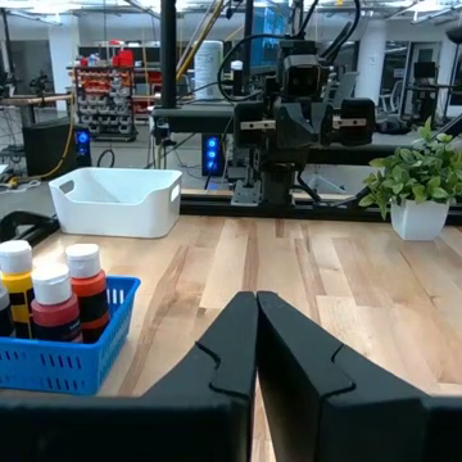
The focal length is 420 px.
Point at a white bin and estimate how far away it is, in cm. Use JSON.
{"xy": [118, 191], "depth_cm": 77.1}
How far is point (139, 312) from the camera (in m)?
0.45
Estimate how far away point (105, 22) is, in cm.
423.1
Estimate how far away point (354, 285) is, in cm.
51.2
